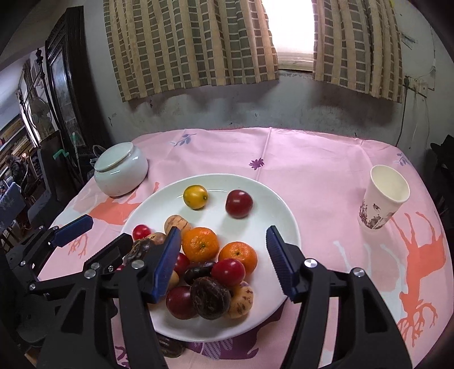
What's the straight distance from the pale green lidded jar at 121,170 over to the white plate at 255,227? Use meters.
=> Around 0.284 meters.
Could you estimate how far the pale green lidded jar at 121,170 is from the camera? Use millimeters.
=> Around 315 millimeters.
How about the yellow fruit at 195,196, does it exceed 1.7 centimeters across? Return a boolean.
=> True
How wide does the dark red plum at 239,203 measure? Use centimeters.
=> Around 3.8 centimeters.
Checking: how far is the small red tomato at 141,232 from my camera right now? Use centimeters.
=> Around 22.9 centimeters.
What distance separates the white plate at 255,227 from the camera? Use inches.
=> Around 9.5 inches.
